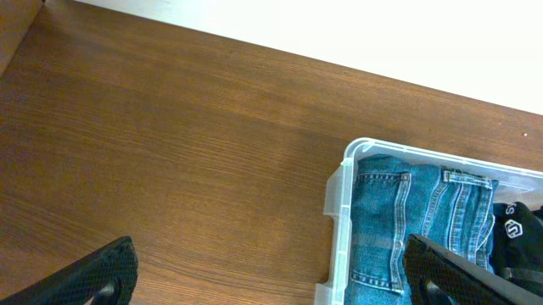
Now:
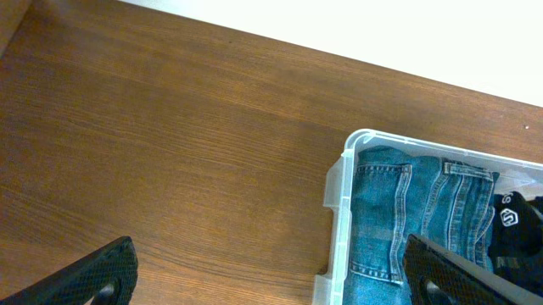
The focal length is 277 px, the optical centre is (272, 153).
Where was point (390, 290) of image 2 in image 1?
[391, 299]
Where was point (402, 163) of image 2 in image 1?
[401, 172]
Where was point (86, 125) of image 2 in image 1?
[88, 135]
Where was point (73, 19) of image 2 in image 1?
[77, 31]
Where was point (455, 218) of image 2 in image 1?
[455, 226]
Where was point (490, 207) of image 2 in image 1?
[490, 215]
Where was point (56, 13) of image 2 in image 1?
[61, 25]
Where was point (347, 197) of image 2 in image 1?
[347, 206]
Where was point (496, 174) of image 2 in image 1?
[495, 181]
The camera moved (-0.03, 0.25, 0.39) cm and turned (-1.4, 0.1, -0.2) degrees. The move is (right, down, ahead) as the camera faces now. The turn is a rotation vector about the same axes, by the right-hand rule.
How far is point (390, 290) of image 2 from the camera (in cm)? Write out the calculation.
In image 1: (391, 299)
Lens distortion: small
Corrected for the turn = (391, 299) rotated by (1.4, -0.1, 0.2) degrees = (388, 291)
Parallax in x = 388 - 390 = -2 px, too small to triangulate
Depth ≈ 31.5 cm
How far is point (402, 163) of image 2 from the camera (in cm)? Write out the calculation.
In image 1: (401, 172)
Lens distortion: small
Corrected for the turn = (401, 172) rotated by (1.4, -0.1, 0.2) degrees = (400, 166)
Parallax in y = 166 - 163 = 3 px, too small to triangulate
Depth ≈ 34.0 cm
